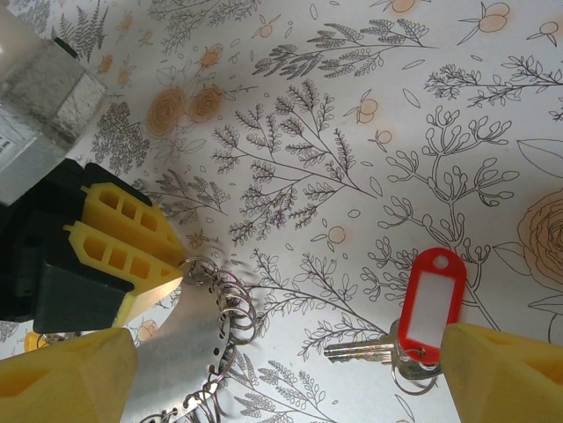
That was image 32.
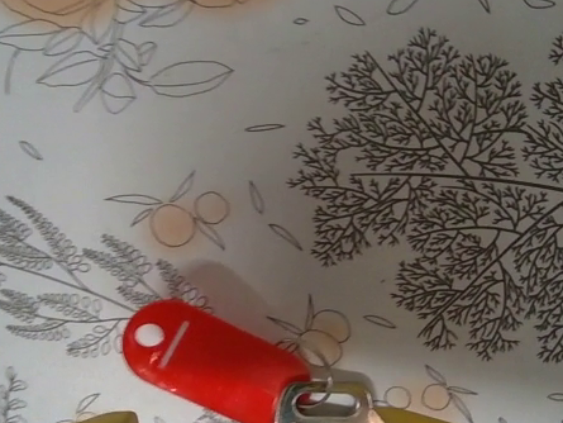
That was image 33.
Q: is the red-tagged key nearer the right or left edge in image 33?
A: left
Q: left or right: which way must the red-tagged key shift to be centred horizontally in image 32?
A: left
